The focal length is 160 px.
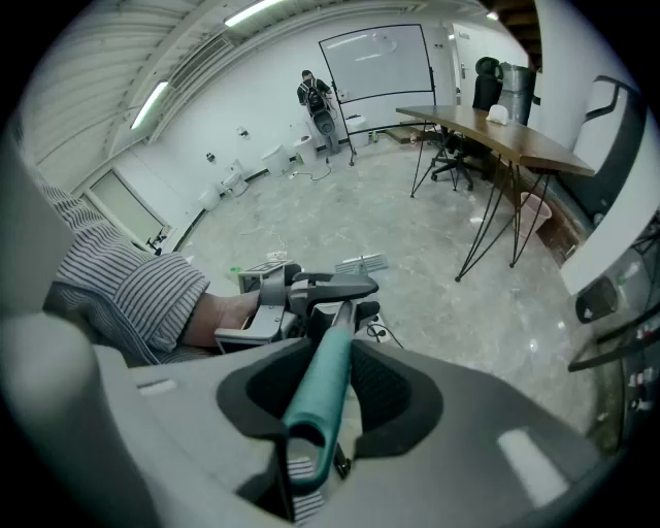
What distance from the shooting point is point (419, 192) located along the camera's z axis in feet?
4.105

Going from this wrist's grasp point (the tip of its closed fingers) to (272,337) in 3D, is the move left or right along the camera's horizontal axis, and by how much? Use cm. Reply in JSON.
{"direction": "left", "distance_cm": 4.7}

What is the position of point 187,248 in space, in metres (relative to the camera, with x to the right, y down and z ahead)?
(-3.011, -0.341, 2.549)

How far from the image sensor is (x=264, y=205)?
2.121 m

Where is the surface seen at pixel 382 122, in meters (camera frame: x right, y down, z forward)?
(1.020, -2.885, 2.423)

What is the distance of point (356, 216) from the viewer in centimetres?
131.7

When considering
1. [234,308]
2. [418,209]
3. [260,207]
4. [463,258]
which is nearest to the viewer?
[234,308]

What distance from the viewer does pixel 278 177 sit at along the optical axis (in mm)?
2675

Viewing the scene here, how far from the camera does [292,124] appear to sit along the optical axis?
2512 millimetres

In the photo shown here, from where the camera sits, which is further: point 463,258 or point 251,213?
point 251,213

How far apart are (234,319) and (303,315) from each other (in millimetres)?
83

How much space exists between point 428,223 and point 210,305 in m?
1.285

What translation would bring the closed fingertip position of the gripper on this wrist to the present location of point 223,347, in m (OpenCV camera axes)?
(-0.100, 0.029, 0.019)

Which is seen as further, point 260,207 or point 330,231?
point 260,207

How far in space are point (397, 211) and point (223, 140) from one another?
409.7 cm

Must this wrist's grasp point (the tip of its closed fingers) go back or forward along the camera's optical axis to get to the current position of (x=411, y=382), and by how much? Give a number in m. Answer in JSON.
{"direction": "back", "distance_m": 0.053}

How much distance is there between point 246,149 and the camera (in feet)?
9.265

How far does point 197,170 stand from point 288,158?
8.676 feet

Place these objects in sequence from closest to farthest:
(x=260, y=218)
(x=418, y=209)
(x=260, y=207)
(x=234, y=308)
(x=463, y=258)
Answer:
(x=234, y=308) < (x=463, y=258) < (x=418, y=209) < (x=260, y=218) < (x=260, y=207)

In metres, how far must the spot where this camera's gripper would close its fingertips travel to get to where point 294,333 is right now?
0.068

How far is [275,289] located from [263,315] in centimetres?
3.3

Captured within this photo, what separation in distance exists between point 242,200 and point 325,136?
1.967 metres

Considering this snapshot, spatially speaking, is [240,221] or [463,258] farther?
[240,221]

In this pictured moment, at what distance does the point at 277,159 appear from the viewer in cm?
250.3

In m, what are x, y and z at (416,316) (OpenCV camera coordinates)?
(0.445, 0.273, 0.741)

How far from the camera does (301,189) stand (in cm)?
200.2

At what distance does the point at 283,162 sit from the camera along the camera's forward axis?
2615 mm
